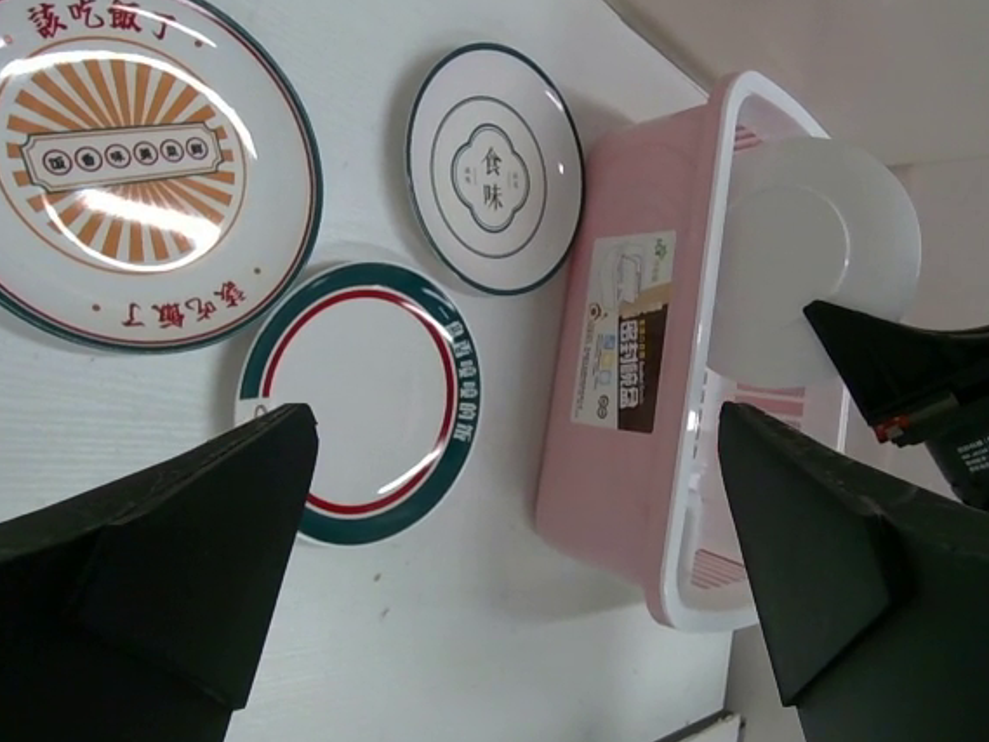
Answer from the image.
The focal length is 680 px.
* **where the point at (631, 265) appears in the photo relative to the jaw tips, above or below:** above
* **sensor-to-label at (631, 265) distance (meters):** 0.52
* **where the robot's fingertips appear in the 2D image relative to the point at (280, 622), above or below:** above
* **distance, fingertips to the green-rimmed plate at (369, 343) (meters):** 0.30
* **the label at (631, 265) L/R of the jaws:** right
